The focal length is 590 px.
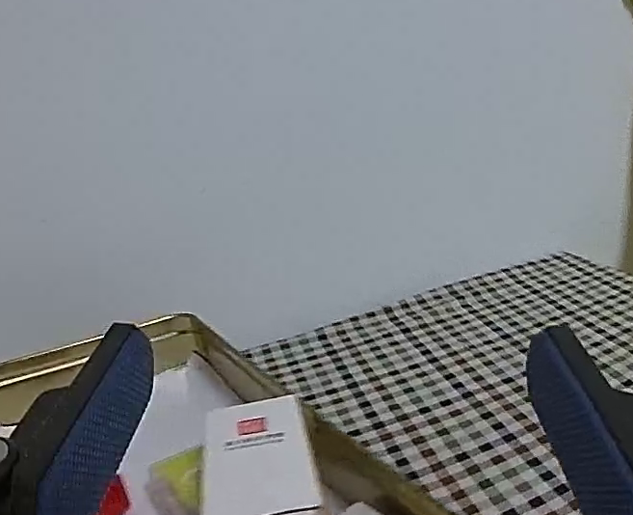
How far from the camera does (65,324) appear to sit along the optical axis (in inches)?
14.78

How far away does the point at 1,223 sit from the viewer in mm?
345

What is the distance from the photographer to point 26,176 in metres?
0.343

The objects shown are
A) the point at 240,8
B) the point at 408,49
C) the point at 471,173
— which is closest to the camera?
the point at 240,8

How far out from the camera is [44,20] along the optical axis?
0.318 meters

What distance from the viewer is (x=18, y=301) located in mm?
361

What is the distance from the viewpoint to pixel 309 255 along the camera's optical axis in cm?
41.9

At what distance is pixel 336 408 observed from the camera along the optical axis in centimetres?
33.0

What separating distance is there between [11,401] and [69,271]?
97mm

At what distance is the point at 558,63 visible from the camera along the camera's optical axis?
0.448m

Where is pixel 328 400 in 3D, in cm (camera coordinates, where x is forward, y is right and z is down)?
(34.0, 0.6, 8.4)

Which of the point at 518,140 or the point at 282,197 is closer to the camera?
the point at 282,197

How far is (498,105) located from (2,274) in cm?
38.5

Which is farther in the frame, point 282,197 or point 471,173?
point 471,173

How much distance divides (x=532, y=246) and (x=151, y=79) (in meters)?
0.337

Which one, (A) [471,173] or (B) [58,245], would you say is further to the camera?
(A) [471,173]

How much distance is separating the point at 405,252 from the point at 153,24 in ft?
0.798

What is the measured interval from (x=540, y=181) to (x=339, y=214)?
18.3 cm

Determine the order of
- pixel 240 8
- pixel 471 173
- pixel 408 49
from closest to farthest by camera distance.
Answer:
pixel 240 8, pixel 408 49, pixel 471 173

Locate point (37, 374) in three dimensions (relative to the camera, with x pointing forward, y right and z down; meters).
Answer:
(0.321, -0.165, 0.074)

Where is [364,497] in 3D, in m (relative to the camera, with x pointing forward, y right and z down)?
(0.218, 0.018, 0.094)

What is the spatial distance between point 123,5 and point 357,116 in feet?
0.578

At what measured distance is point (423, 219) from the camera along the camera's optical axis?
0.443m
